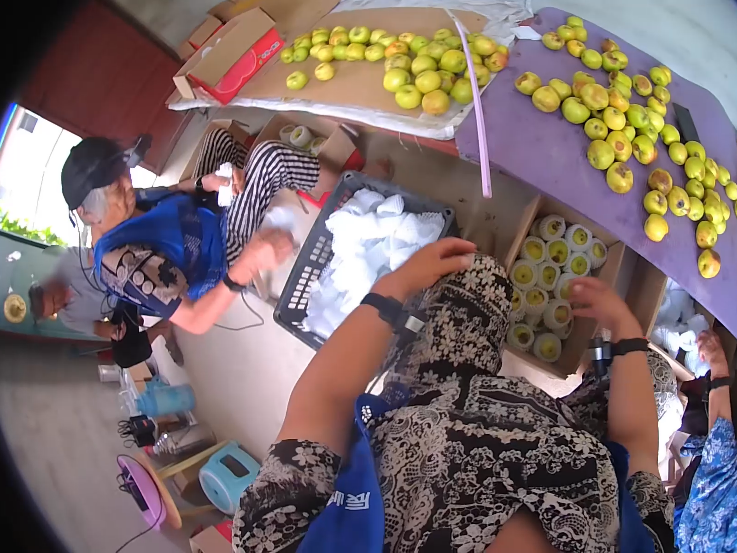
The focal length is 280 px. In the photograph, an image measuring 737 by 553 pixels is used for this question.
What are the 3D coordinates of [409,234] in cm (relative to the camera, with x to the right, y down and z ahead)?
(10.4, -10.9, 72.1)

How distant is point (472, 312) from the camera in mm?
417

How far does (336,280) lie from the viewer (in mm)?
870

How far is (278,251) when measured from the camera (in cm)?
63.1

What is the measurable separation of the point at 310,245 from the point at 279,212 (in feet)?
0.49

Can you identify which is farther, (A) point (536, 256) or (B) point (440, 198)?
(B) point (440, 198)

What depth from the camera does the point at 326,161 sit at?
36.76 inches

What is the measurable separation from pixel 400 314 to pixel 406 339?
0.04 metres

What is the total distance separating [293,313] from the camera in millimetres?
832

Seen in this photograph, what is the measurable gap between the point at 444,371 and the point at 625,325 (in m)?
0.33

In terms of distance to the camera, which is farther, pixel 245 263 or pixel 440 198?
pixel 440 198

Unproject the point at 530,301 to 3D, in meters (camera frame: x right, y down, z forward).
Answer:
(0.435, 0.068, 0.674)

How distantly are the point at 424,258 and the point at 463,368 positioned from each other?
187 millimetres

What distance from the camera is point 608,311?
1.179 ft

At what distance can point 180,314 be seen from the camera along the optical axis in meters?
0.60

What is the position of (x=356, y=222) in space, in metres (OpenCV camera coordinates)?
(-0.035, -0.153, 0.794)

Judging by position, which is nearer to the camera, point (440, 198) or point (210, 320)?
point (210, 320)

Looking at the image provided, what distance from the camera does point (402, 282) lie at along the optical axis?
42.1 centimetres

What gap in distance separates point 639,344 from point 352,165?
3.371ft

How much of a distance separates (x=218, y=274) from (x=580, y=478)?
91.8 centimetres

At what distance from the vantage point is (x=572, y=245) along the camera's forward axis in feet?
2.07
